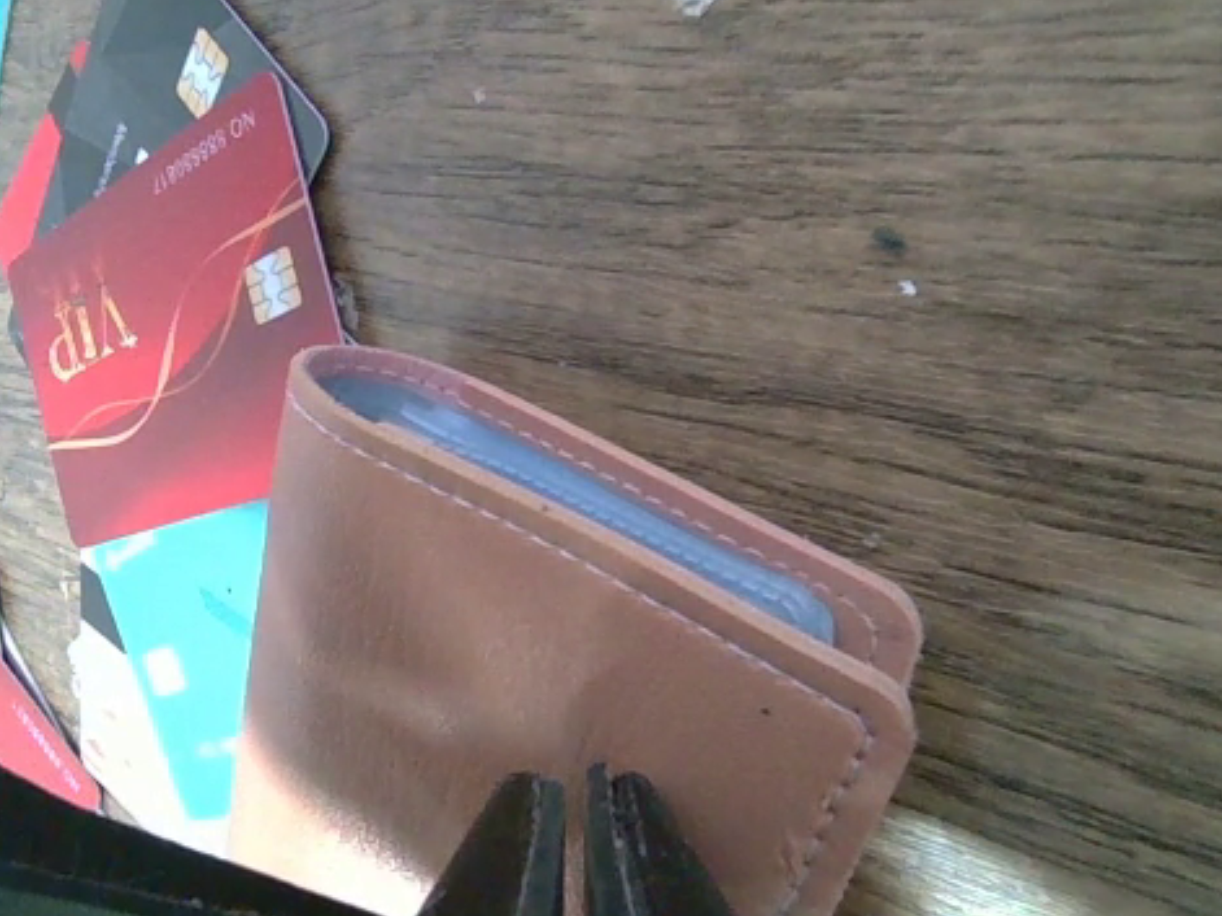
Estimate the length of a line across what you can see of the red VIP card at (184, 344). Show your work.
True size ≈ 5.4 cm
Opposite edges: (140, 167), (225, 507)
Apparent size = √((225 − 140)² + (507 − 167)²) = 350 px
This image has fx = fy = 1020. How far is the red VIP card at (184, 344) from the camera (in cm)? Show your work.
Distance from the camera = focal length × true size ÷ apparent size = 1020 × 5.4 ÷ 350 = 15.7 cm
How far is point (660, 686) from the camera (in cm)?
8.9
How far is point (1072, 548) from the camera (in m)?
0.083
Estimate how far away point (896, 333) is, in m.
0.089
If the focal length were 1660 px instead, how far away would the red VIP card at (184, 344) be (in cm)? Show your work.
Distance from the camera = focal length × true size ÷ apparent size = 1660 × 5.4 ÷ 350 = 25.6 cm
